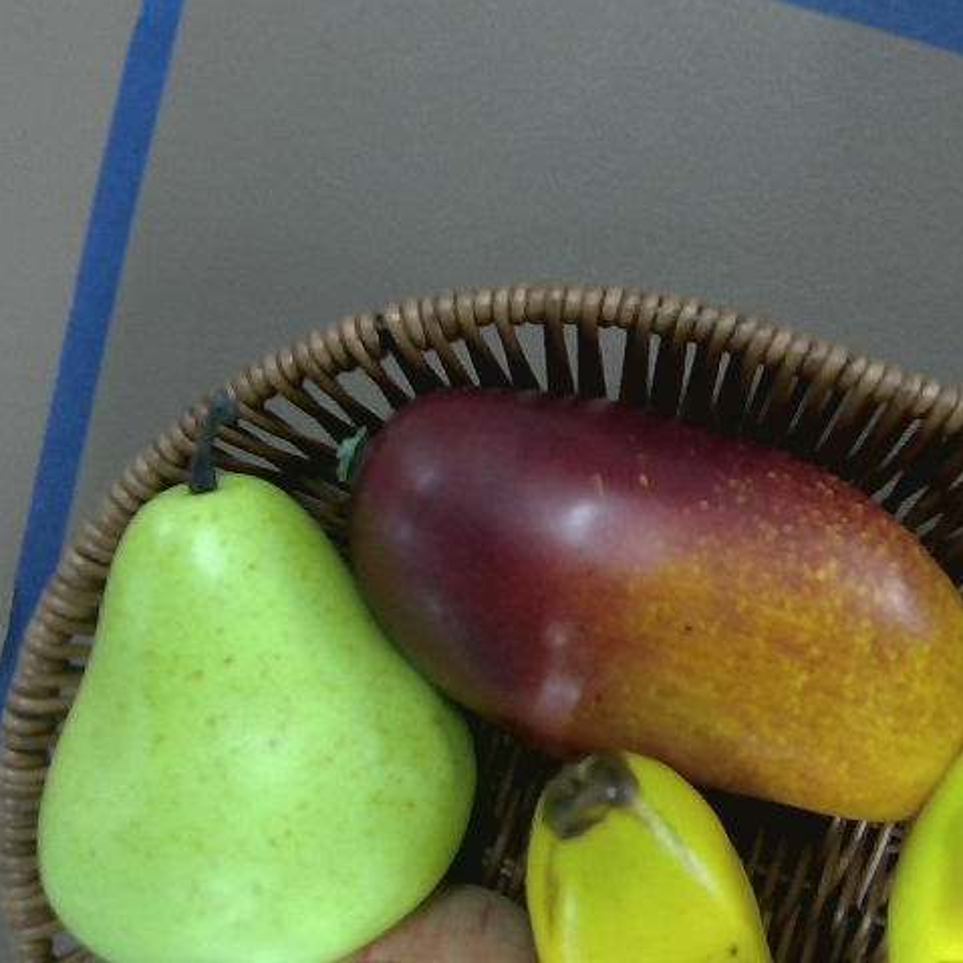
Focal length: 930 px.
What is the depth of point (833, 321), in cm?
19.7
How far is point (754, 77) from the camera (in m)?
0.19
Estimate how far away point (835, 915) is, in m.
0.21
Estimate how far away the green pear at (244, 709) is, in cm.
15.4
